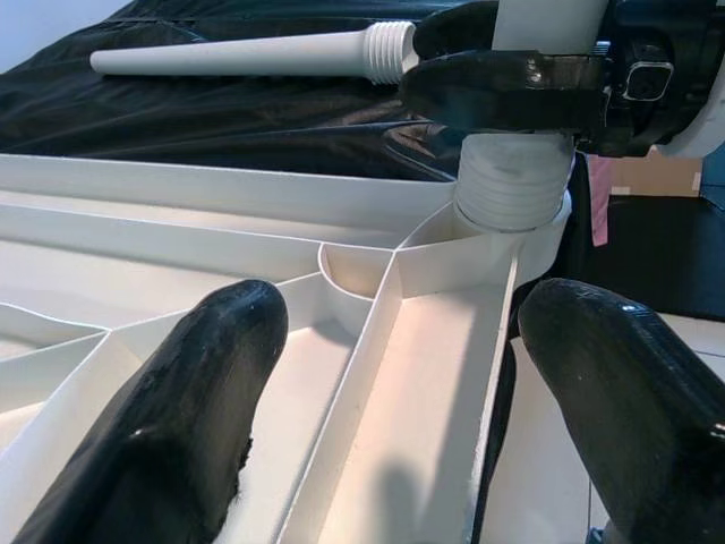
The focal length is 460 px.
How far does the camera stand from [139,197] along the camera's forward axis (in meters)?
0.324

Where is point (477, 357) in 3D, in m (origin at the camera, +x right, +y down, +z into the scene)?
(0.050, 0.039, 0.203)

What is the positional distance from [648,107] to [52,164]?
37.1 centimetres

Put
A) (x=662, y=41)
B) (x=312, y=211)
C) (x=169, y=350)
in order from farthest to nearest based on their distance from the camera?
(x=312, y=211)
(x=662, y=41)
(x=169, y=350)

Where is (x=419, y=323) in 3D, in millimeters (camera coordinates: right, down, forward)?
(26, 26, 222)

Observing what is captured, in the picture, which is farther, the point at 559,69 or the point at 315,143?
the point at 315,143

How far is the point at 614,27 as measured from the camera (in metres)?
0.157

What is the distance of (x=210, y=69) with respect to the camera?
484mm

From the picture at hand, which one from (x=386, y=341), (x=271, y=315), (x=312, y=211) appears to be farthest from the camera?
(x=312, y=211)

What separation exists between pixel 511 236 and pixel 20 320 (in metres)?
0.252

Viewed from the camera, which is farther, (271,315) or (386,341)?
(386,341)

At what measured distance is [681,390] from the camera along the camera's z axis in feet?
0.199

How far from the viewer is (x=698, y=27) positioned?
148 millimetres

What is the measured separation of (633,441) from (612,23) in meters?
0.149

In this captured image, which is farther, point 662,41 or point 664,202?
point 664,202

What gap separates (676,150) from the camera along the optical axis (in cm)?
17.4

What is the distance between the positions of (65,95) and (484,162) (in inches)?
20.87

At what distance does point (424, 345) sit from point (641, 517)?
0.482 feet

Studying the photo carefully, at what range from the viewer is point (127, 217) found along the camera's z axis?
1.051ft

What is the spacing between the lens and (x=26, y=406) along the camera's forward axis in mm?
207

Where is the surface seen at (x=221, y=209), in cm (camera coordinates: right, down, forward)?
(-9.5, -3.9, 30.6)

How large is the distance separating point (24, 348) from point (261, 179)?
157mm

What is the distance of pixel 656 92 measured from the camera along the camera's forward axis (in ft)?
0.514
